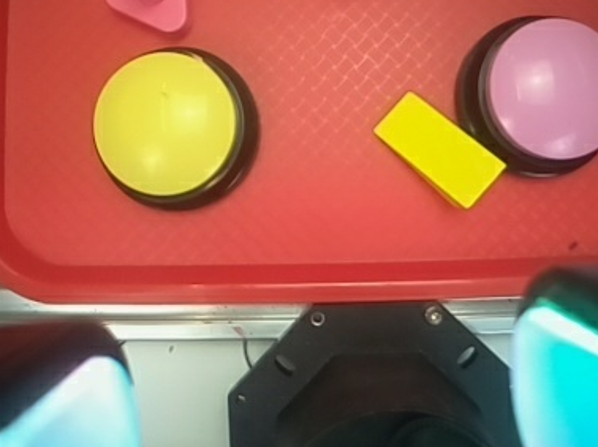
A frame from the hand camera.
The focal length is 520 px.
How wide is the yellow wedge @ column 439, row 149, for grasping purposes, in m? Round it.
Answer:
Somewhere near 0.03 metres.
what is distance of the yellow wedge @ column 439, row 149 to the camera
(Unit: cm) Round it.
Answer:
Approximately 27 centimetres.
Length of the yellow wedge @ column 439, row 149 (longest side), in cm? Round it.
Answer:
My estimate is 7 centimetres.
